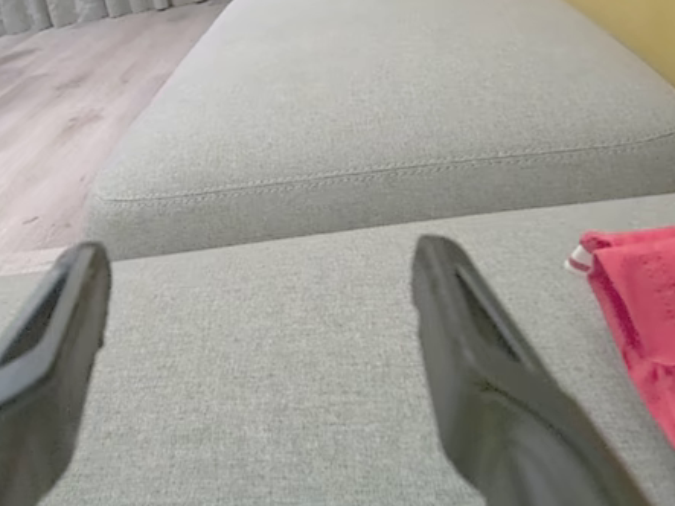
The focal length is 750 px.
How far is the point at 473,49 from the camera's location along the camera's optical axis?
773mm

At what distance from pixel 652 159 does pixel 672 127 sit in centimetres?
3.8

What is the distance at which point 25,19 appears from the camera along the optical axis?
143.48 inches

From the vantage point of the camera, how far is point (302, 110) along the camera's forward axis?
0.687 metres

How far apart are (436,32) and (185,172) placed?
1.181ft

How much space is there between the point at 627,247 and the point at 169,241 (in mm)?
439

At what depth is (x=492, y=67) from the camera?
2.346 feet

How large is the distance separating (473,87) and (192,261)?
0.345 meters

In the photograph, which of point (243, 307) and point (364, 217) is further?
point (364, 217)

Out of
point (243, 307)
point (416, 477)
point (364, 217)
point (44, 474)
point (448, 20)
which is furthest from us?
point (448, 20)

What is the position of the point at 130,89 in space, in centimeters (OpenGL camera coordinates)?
(-64.7, 51.2, -226.5)

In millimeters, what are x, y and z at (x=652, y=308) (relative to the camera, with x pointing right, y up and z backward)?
(98, -17, -248)

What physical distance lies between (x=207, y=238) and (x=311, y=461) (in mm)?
385

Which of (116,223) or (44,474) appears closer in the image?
(44,474)

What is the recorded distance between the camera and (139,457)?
0.272 m

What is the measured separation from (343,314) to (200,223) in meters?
0.307

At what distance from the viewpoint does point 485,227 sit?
432 mm

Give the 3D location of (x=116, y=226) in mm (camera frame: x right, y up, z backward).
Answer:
(-192, 23, -637)

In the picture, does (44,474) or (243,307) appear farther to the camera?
(243,307)

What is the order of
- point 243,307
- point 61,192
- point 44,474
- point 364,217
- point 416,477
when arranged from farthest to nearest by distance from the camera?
point 61,192 > point 364,217 > point 243,307 > point 416,477 > point 44,474

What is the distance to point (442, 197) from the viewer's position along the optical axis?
1.996 feet

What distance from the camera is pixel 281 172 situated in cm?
62.7

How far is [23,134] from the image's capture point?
2.014m
